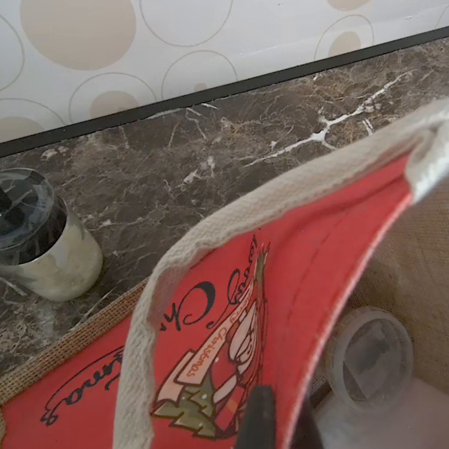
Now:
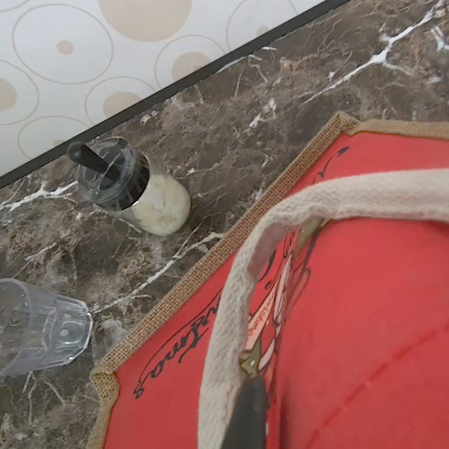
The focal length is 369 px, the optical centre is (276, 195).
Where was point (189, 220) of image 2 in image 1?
[99, 282]
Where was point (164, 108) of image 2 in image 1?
[76, 146]
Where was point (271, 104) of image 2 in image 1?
[210, 162]
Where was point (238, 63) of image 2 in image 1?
[173, 114]
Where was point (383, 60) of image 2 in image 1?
[322, 139]
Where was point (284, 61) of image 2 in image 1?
[225, 122]
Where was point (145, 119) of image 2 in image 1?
[48, 154]
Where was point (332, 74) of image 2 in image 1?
[274, 143]
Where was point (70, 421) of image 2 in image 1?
out of view
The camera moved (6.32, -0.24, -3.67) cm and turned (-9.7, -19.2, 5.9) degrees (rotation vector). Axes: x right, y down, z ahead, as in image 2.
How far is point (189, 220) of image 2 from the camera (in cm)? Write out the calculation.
Match in image 1: (99, 282)
Lens distortion: small, but non-square pixels can throw off triangulation
Estimated depth ≈ 42.6 cm
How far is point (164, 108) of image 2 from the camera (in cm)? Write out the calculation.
Match in image 1: (76, 146)
Lens distortion: small, but non-square pixels can throw off triangulation
Estimated depth ≈ 49.0 cm
